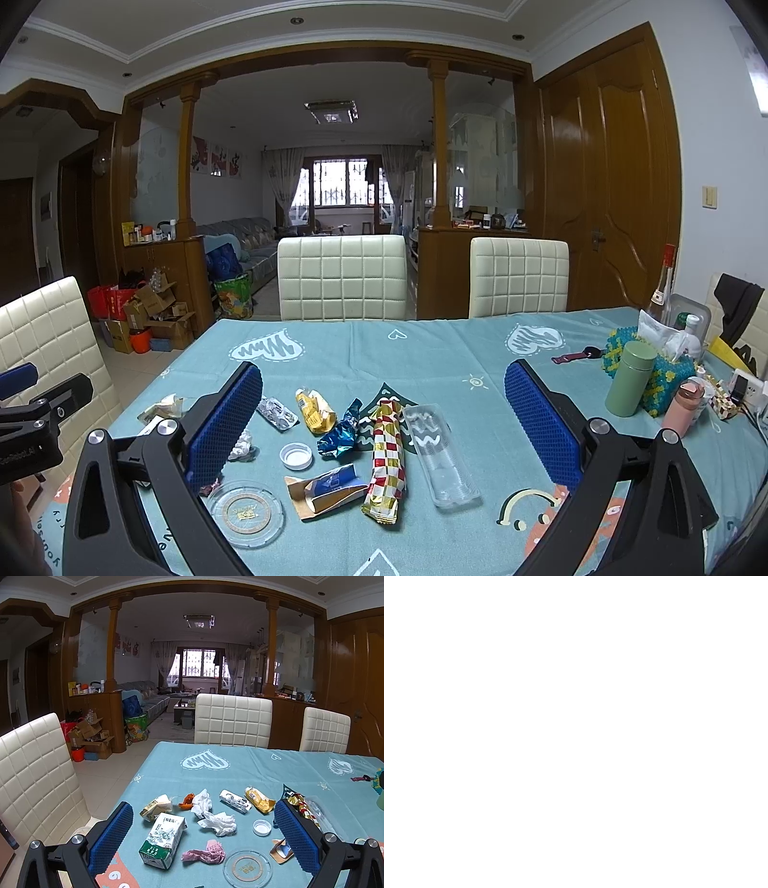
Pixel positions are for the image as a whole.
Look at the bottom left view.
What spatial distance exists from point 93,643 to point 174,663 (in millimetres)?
3443

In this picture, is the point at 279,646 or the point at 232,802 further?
the point at 279,646

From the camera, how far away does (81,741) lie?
2.071 meters

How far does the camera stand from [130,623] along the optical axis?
3595mm

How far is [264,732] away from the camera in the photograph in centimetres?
86.6

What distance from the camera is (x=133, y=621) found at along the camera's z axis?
11.394ft

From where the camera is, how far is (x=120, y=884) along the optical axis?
0.185 m

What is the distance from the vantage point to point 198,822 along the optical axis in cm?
31.7

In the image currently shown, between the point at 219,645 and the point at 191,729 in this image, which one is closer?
the point at 191,729

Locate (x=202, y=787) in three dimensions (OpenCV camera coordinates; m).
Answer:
(0.028, 0.152, 0.463)

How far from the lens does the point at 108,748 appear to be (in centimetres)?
223.2

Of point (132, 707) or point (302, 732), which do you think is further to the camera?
point (132, 707)

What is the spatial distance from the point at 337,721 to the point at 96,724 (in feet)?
8.357

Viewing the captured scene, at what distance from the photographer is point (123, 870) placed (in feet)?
0.698

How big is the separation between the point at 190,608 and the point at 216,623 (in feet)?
3.374

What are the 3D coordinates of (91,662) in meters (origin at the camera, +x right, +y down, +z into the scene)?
(-1.601, -1.136, 2.310)

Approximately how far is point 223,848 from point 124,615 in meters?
4.214
